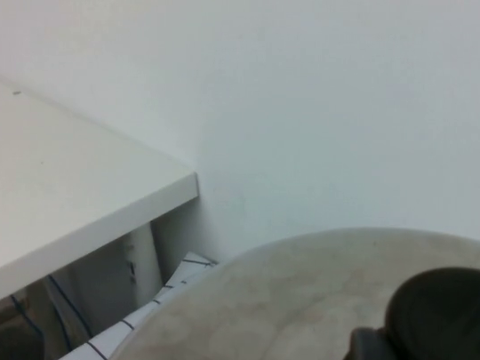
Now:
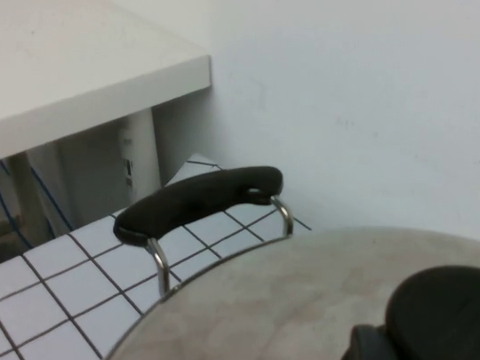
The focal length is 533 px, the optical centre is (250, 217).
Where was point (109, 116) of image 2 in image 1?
[115, 236]
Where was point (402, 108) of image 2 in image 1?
[355, 222]
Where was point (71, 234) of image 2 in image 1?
[90, 342]
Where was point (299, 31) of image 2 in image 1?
[267, 160]
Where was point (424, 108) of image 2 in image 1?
[371, 222]
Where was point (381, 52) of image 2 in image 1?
[333, 179]
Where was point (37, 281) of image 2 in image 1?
out of view
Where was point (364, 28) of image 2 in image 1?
[318, 161]
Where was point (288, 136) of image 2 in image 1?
[268, 239]
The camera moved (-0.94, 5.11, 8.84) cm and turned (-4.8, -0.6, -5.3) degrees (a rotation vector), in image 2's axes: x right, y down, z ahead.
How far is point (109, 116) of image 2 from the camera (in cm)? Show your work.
Match in image 1: (115, 236)
Lens distortion: small
Corrected for the turn = (115, 236) rotated by (4.8, 0.6, 5.3) degrees = (122, 179)
Disparity in y = 179 - 116 = 63 px
Pixels from centre = 179 - 217 = -38 px
Depth = (focal length * move down - pixels from centre * move ahead) / disparity = (533 * 5.11 - (-38) * 8.84) / 63 = (2723.63 - (-335.92)) / 63 = 3059.55 / 63 = 48.6 cm
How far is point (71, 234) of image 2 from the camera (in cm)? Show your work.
Match in image 1: (90, 342)
Lens distortion: small
Corrected for the turn = (90, 342) rotated by (4.8, 0.6, 5.3) degrees = (90, 281)
Disparity in y = 281 - 234 = 47 px
Pixels from centre = 281 - 217 = 64 px
Depth = (focal length * move down - pixels from centre * move ahead) / disparity = (533 * 5.11 - 64 * 8.84) / 47 = (2723.63 - 565.76) / 47 = 2157.87 / 47 = 45.9 cm
